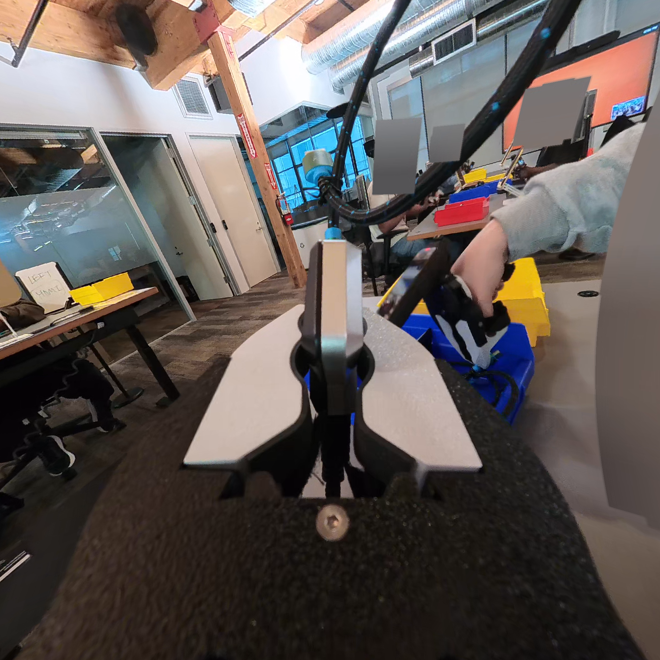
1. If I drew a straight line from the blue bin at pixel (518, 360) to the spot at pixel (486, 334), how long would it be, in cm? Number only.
9.9
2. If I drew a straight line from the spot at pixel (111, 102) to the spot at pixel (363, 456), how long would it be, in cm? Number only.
488.0
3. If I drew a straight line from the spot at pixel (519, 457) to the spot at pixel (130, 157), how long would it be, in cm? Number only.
542.9
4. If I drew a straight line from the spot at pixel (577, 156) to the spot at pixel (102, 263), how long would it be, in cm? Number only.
484.8
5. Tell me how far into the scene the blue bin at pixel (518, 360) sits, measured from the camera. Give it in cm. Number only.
40.6
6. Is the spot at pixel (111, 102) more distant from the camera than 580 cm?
Nope
